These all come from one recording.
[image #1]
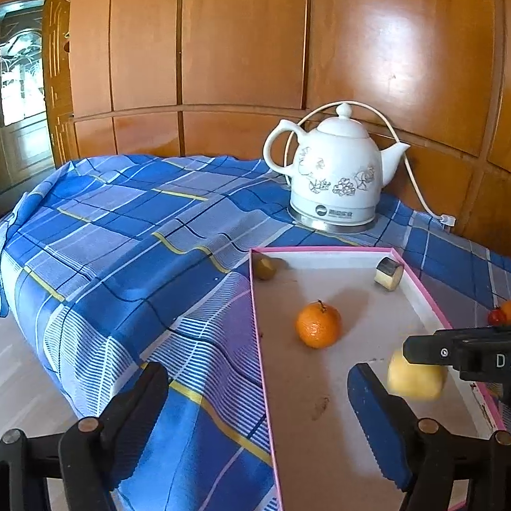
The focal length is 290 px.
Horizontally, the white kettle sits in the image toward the right.
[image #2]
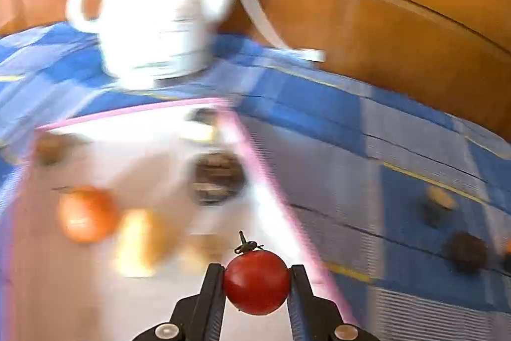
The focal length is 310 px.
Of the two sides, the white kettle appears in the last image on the left.
